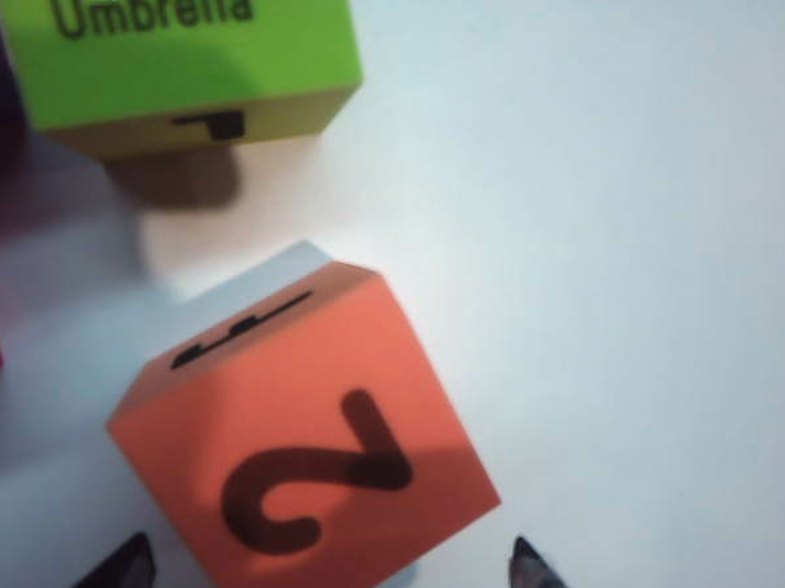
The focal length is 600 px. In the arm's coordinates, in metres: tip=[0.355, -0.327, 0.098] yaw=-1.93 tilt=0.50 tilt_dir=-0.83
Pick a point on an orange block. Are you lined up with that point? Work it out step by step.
Orange block: pixel (295, 436)
Going straight down, the gripper lands at: (321, 535)
Gap right in the picture ~ -0.004 m
Gap up in the picture ~ 0.018 m
Picture right, in the arm's axes = (cos(yaw), sin(yaw)) = (cos(-1.93), sin(-1.93)) = (-0.352, -0.936)
Picture up, in the arm's axes = (-sin(yaw), cos(yaw)) = (0.936, -0.352)
Move = gap right * picture right + gap up * picture up = -0.004 * (-0.352, -0.936) + 0.018 * (0.936, -0.352) = (0.018, -0.003) m
Target = tip + move = (0.355, -0.327) + (0.018, -0.003) = (0.373, -0.330) m
Distance to move = sqrt(0.018**2 + (-0.003)**2) = 0.018 m
Lined up (within 0.02 m)? 0.018 < 0.02, so yes
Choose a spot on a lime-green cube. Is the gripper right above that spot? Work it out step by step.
Lime-green cube: pixel (122, 78)
Going straight down, the gripper lands at: (321, 535)
Gap right in the picture ~ -0.032 m
Gap up in the picture ~ 0.073 m
Picture right, in the arm's axes = (cos(yaw), sin(yaw)) = (cos(-1.93), sin(-1.93)) = (-0.352, -0.936)
Picture up, in the arm's axes = (-sin(yaw), cos(yaw)) = (0.936, -0.352)
Move = gap right * picture right + gap up * picture up = -0.032 * (-0.352, -0.936) + 0.073 * (0.936, -0.352) = (0.080, 0.004) m
Target = tip + move = (0.355, -0.327) + (0.080, 0.004) = (0.435, -0.323) m
Distance to move = sqrt(0.080**2 + 0.004**2) = 0.080 m
Lined up (within 0.02 m)? 0.080 >= 0.02, so no
